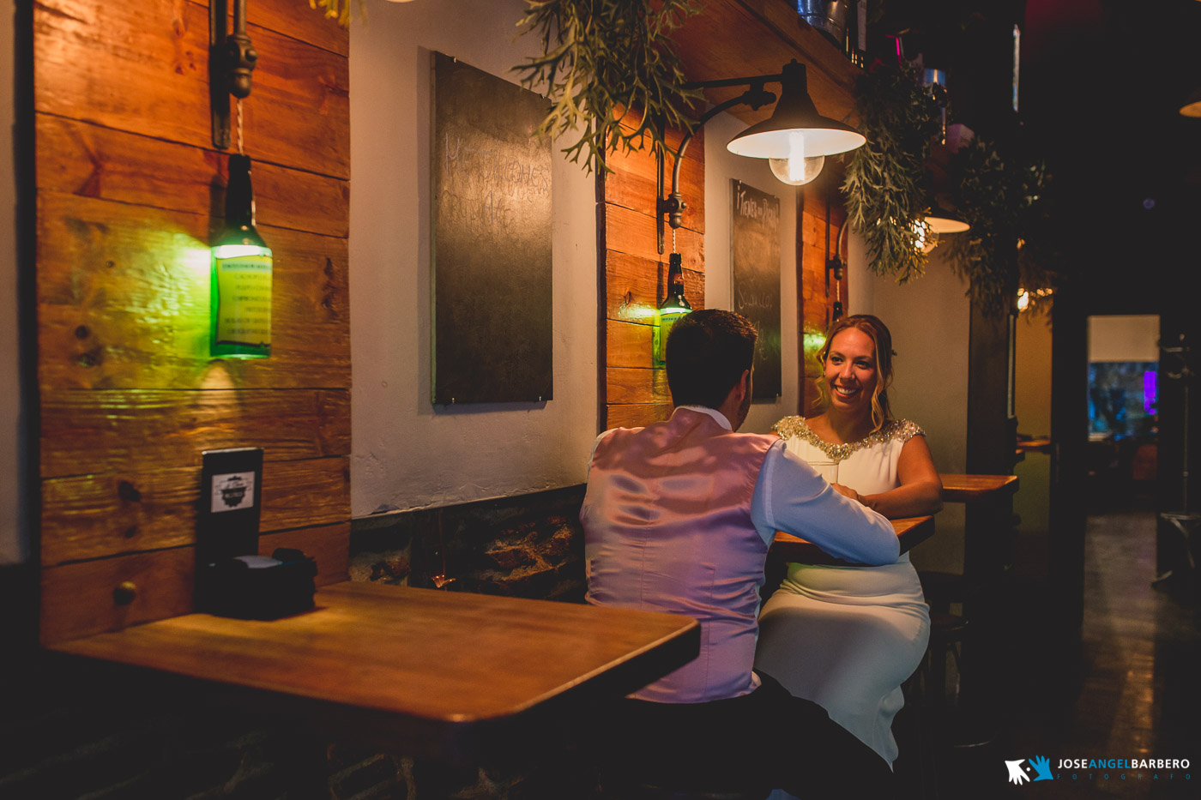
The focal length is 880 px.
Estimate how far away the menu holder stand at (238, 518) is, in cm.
157.6
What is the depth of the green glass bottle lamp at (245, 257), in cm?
157.3
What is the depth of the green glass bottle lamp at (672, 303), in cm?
298.8
